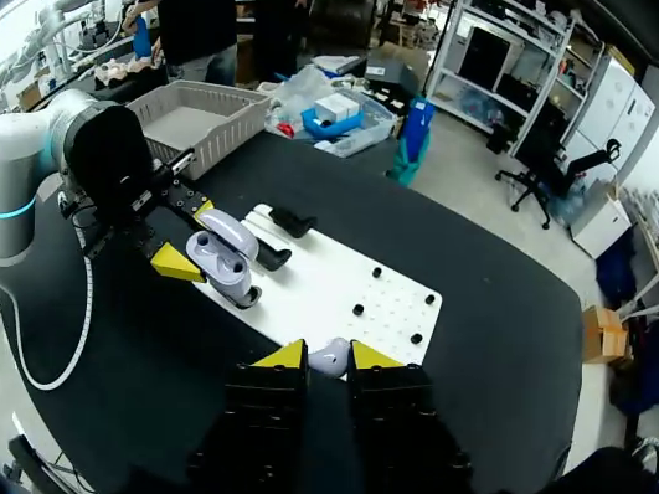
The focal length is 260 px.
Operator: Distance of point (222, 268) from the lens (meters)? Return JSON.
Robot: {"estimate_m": 0.155}
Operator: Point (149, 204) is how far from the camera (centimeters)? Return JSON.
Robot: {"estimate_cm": 18.5}
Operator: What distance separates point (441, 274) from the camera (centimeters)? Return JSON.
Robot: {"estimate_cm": 36.5}
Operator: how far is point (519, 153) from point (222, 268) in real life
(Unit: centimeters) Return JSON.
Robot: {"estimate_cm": 330.1}
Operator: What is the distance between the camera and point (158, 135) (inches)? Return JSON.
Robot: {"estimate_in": 19.1}
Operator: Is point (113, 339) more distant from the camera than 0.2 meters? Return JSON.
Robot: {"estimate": true}
